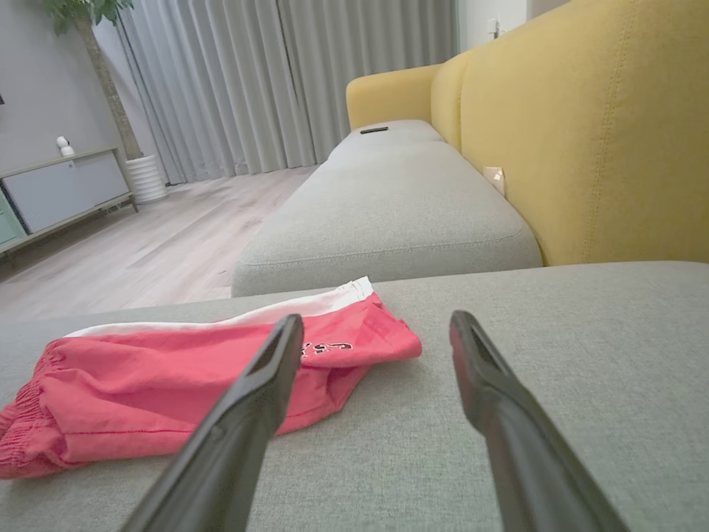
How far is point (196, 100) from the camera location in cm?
363.3

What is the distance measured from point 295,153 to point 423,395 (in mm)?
3759

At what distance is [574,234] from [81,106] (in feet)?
12.011

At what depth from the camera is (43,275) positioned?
1906 mm

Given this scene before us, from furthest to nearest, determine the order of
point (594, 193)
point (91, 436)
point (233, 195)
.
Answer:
point (233, 195), point (594, 193), point (91, 436)

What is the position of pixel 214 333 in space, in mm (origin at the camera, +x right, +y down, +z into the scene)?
(-123, 60, 322)

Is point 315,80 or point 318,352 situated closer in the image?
point 318,352

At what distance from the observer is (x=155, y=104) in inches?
144.69

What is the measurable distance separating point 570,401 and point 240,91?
3935 millimetres

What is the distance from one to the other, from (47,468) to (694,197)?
2.382 feet

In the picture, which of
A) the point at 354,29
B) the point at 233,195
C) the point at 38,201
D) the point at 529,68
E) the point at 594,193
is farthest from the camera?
the point at 354,29

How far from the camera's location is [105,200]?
8.731ft

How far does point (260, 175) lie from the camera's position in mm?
3657

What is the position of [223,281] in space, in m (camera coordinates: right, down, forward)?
(-0.510, 0.064, 1.446)

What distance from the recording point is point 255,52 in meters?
3.413

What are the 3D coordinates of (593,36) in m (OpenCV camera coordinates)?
(0.306, -0.295, 0.465)

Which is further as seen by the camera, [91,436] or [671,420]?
[91,436]

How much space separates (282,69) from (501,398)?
3884 mm

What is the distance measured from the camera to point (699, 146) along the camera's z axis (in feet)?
1.429

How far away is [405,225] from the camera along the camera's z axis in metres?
0.654

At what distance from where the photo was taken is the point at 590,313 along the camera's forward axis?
0.302m

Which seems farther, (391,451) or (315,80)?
(315,80)

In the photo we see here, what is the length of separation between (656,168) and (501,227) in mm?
225
